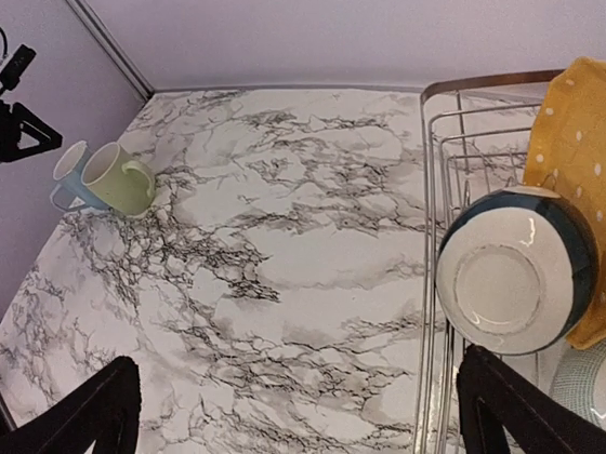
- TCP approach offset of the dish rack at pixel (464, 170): 28.6 cm
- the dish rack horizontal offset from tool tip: Right by 18.7 cm
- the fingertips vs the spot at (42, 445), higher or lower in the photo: Higher
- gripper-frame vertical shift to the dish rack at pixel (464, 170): Down by 5.6 cm
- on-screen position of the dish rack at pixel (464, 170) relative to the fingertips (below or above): Above
